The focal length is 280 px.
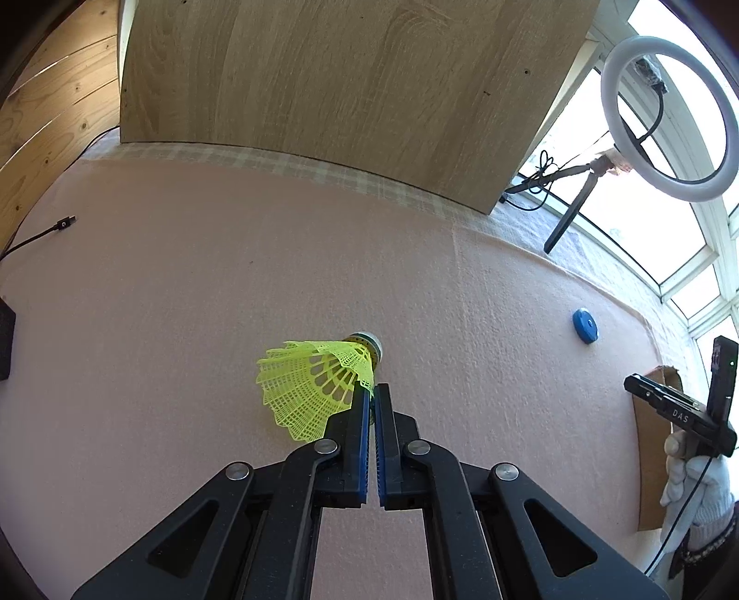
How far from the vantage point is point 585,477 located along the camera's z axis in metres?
0.20

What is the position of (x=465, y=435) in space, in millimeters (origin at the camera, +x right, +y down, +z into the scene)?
(69, 88, 189)

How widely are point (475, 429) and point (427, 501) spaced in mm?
151

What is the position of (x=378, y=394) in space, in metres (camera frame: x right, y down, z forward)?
(0.003, 0.032, 0.112)

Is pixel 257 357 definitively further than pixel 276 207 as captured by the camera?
No

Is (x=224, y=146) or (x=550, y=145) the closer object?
(x=224, y=146)

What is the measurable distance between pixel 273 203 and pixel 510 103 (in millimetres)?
292

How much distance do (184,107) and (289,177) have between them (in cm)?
18.3

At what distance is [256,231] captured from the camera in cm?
22.1

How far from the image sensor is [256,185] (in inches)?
9.84

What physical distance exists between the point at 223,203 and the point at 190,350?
14.5 cm

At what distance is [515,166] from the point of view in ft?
0.97

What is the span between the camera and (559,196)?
47.5 cm

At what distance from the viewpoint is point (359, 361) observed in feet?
0.43

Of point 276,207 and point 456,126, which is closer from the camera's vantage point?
point 276,207

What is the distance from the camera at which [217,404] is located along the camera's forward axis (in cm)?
14.9

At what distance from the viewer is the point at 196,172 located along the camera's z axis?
0.777 feet
